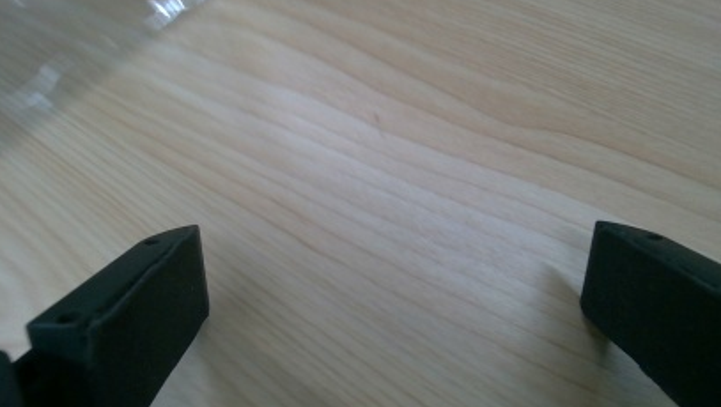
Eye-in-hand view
What's the range from the camera to pixel (583, 181)? Answer: 11.4 cm
Depth reading at pixel (6, 213)? Answer: 11.1 cm
how far away is pixel (507, 374) from the camera in this shot Answer: 9.0 cm
Let me know how far beyond pixel (321, 199) pixel (116, 46) sits along the viewing direction. Answer: 3.1 cm
Order pixel (573, 13) and pixel (31, 278) by distance to the camera: which is closest? Answer: pixel (31, 278)
